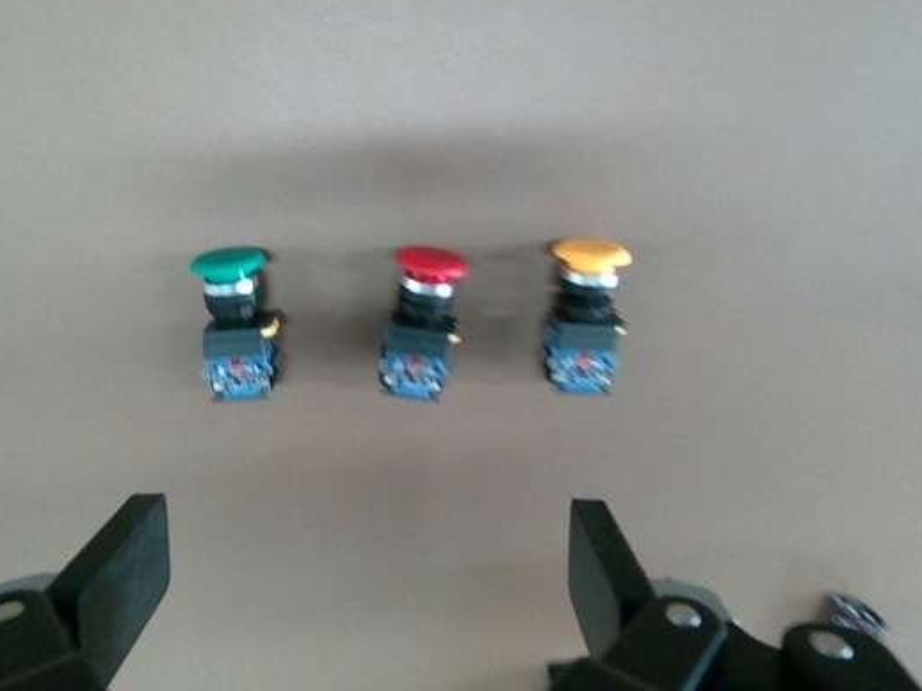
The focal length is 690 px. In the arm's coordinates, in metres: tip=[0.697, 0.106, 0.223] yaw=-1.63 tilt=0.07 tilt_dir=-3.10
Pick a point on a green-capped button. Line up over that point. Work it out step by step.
Green-capped button: pixel (232, 264)
Spot straight below the gripper: (394, 301)
Error right in the image ≈ -0.083 m
Error up in the image ≈ 0.025 m
Image right, in the arm's axes = (cos(yaw), sin(yaw)) = (cos(-1.63), sin(-1.63)) = (-0.059, -0.998)
Image up, in the arm's axes = (-sin(yaw), cos(yaw)) = (0.998, -0.059)
Move = error right × image right + error up × image up = -0.083 × (-0.059, -0.998) + 0.025 × (0.998, -0.059) = (0.030, 0.081) m
New position = tip + move = (0.697, 0.106) + (0.030, 0.081) = (0.727, 0.187) m
Length of the move = √(0.030² + 0.081²) = 0.086 m
Lined up to begin with (within 0.02 m)? 0.086 ≥ 0.02, so no
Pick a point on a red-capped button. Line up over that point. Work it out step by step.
Red-capped button: pixel (426, 264)
Spot straight below the gripper: (394, 301)
Error right in the image ≈ 0.017 m
Error up in the image ≈ 0.024 m
Image right, in the arm's axes = (cos(yaw), sin(yaw)) = (cos(-1.63), sin(-1.63)) = (-0.059, -0.998)
Image up, in the arm's axes = (-sin(yaw), cos(yaw)) = (0.998, -0.059)
Move = error right × image right + error up × image up = 0.017 × (-0.059, -0.998) + 0.024 × (0.998, -0.059) = (0.023, -0.018) m
New position = tip + move = (0.697, 0.106) + (0.023, -0.018) = (0.720, 0.088) m
Length of the move = √(0.023² + (-0.018)²) = 0.029 m
Lined up to begin with (within 0.02 m)? 0.029 ≥ 0.02, so no
